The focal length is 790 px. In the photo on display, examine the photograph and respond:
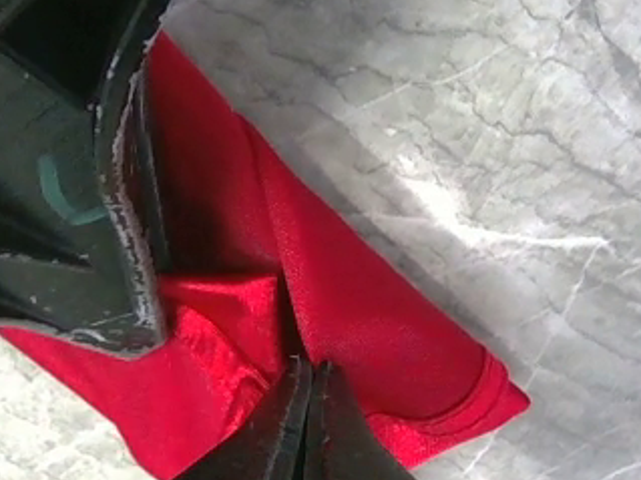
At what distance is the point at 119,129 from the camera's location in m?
0.10

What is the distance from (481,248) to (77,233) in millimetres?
86

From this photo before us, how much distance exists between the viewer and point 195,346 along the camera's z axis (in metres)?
0.17

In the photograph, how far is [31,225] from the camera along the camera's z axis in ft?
0.43

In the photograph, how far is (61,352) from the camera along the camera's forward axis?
0.19 m

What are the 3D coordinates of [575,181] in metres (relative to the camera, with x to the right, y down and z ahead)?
(0.053, -0.012, 0.165)

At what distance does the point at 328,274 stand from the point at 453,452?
0.239 feet

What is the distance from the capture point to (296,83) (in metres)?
0.17

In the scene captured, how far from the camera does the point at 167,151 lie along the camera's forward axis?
0.16 meters

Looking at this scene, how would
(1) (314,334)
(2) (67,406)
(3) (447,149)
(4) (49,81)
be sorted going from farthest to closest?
(2) (67,406) > (3) (447,149) > (1) (314,334) > (4) (49,81)

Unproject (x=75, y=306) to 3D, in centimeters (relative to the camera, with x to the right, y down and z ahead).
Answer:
(-4.6, 1.3, 15.0)

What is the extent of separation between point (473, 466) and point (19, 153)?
13.3 centimetres

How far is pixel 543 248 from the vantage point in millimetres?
171

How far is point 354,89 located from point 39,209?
69mm

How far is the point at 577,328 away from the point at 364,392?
0.183 feet

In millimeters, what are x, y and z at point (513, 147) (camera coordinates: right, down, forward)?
(40, -19, 164)

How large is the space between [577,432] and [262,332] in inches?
3.33

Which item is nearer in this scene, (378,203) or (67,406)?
(378,203)

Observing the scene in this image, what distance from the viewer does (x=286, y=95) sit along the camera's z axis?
0.549ft

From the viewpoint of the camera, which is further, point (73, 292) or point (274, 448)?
point (73, 292)

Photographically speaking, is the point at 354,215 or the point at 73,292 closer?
the point at 73,292

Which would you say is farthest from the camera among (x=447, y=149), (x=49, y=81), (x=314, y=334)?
(x=447, y=149)

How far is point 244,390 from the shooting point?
16.3 centimetres
